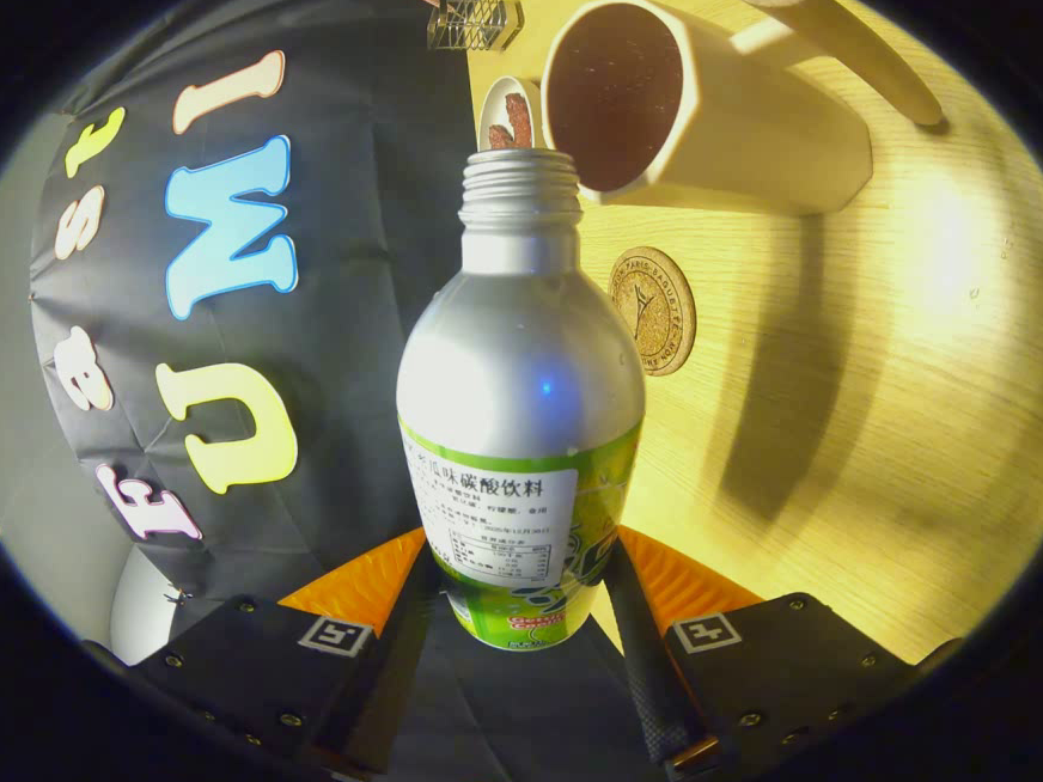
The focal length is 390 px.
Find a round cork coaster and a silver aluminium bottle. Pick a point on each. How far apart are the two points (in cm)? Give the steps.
Round cork coaster: at (647, 288), depth ≈ 22.4 cm
Silver aluminium bottle: at (519, 390), depth ≈ 7.5 cm
Difference in the image plane ≈ 9.9 cm
Depth difference = 22.4 - 7.5 = 14.9 cm
Straight-line distance = sqrt(difference in the image plane^2 + depth difference^2) = sqrt(9.9^2 + 14.9^2) = 17.9 cm
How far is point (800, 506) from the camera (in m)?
0.142
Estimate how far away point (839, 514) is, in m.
0.119
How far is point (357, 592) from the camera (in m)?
0.089
